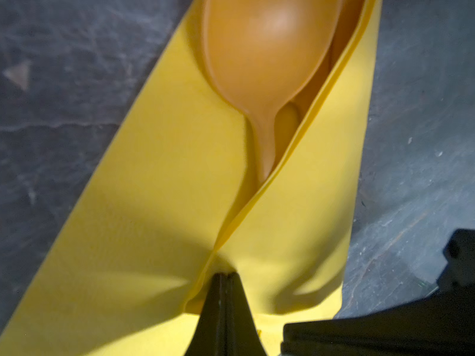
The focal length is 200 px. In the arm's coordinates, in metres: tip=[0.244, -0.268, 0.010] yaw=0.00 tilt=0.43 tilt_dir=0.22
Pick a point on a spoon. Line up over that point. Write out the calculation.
Spoon: pixel (265, 40)
Going straight down, the gripper lands at: (219, 281)
Error right in the image ≈ 0.013 m
Error up in the image ≈ 0.094 m
Image right, in the arm's axes = (cos(yaw), sin(yaw)) = (cos(0.00), sin(0.00)) = (1.000, 0.000)
Image up, in the arm's axes = (-sin(yaw), cos(yaw)) = (0.000, 1.000)
Move = error right × image right + error up × image up = 0.013 × (1.000, 0.000) + 0.094 × (0.000, 1.000) = (0.013, 0.094) m
Goal = tip + move = (0.244, -0.268) + (0.013, 0.094) = (0.257, -0.174) m
Distance to move = √(0.013² + 0.094²) = 0.095 m
Already lined up (within 0.02 m)? 0.095 ≥ 0.02, so no
